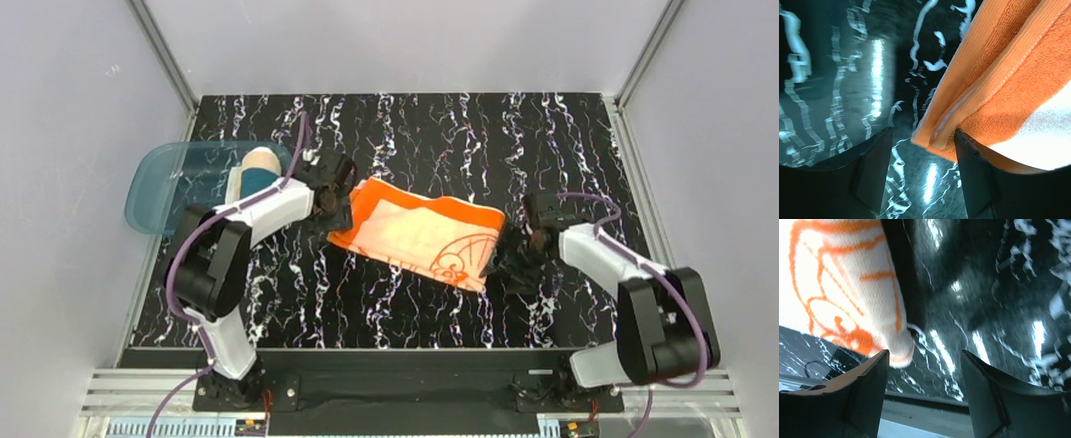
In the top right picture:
**Tell me how far into the scene the folded orange towel near x=1007, y=86 sits, measured from the camera.**
13.1cm

**Straight-line distance, the folded orange towel near x=1007, y=86 to point x=982, y=124?**
3.4cm

**Q: distance between point x=1030, y=109 and point x=1053, y=64?**
3.6cm

